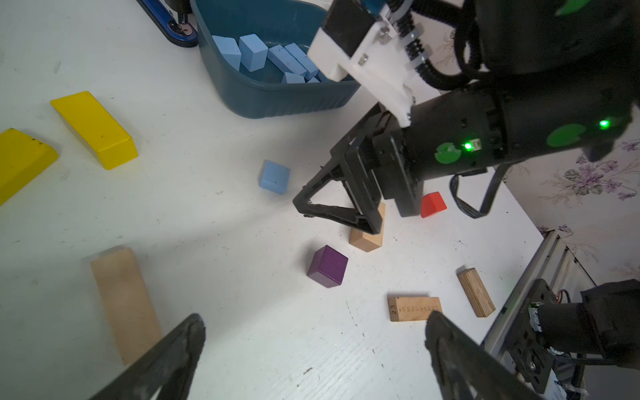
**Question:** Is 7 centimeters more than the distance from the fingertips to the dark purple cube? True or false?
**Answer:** false

